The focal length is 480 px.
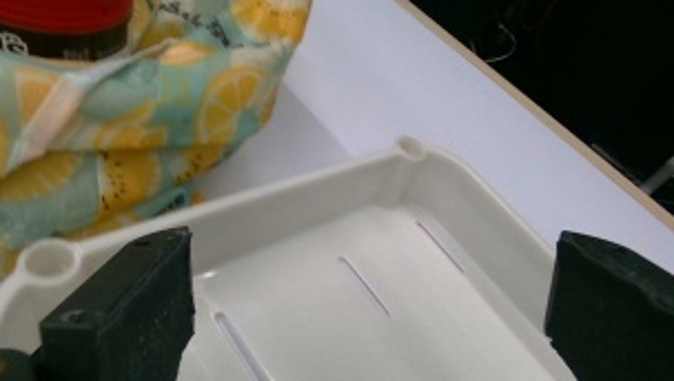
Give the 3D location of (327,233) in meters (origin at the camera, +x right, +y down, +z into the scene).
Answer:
(-0.005, 0.021, 0.232)

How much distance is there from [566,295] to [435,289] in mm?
143

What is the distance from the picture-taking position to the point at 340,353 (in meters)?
0.19

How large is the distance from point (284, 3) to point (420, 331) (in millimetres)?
147

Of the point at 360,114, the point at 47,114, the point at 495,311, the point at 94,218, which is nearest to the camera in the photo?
the point at 47,114

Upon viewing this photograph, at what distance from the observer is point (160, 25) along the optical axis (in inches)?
8.92

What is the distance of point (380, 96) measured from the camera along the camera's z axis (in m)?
0.34

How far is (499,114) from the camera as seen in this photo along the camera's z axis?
1.247ft

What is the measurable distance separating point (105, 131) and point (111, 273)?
8.6cm

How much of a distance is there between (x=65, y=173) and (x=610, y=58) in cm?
159.2

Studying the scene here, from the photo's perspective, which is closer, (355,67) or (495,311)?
(495,311)

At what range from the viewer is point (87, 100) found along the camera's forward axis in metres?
0.14

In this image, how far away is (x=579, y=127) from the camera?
1525 millimetres

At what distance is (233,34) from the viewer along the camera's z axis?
18.4cm

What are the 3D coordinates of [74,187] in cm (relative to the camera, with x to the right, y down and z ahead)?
(-8.4, -0.1, 15.2)

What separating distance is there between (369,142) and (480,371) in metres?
0.15

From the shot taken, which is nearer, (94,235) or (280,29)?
(94,235)

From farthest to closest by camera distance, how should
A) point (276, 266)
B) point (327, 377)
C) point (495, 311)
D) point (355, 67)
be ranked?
point (355, 67) → point (495, 311) → point (276, 266) → point (327, 377)

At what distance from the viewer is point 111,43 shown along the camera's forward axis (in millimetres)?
196

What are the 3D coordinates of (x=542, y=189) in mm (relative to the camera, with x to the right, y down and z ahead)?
(138, 0, 328)

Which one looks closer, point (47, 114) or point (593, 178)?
point (47, 114)

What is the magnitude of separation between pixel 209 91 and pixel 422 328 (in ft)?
0.44

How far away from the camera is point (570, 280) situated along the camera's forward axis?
0.292ft
